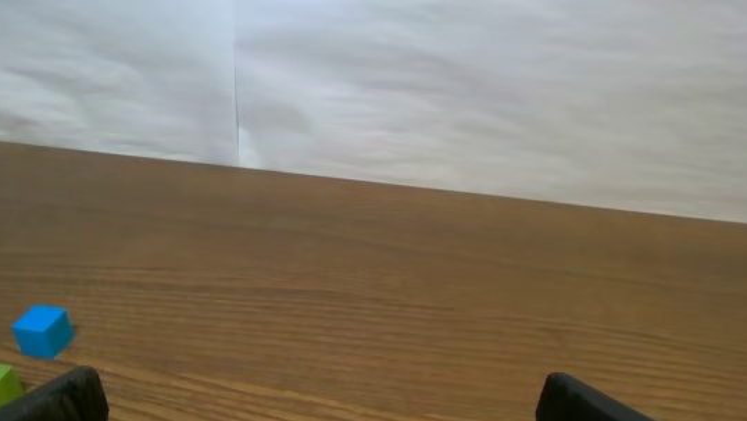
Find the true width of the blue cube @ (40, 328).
1.6 inches
